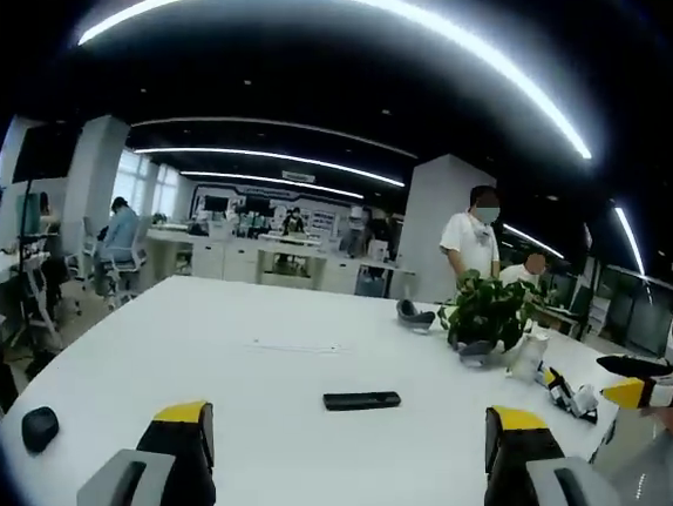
Q: how far away is the surface at column 257, row 173 from the camera in this shot
A: 456.5 centimetres
Q: How far is the surface at column 257, row 173 away from the surface at column 393, row 342?
A: 461.8 centimetres
Q: Next, the distance between the surface at column 285, row 236 and the surface at column 190, row 198.
A: 227.8 centimetres
Q: What is the distance between the camera and the surface at column 331, row 296?
A: 116.0 centimetres
